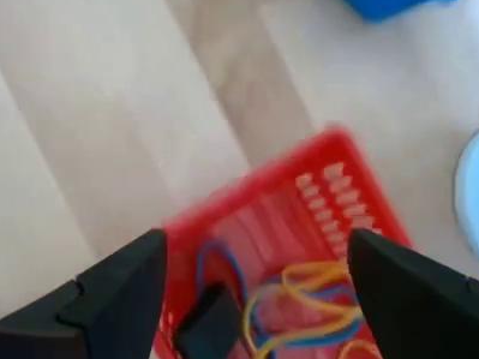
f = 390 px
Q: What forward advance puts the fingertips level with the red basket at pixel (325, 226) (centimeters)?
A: 9.2 cm
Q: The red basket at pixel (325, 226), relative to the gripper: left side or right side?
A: right
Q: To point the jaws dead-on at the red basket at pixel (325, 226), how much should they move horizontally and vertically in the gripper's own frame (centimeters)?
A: right by 4.2 cm and down by 4.1 cm
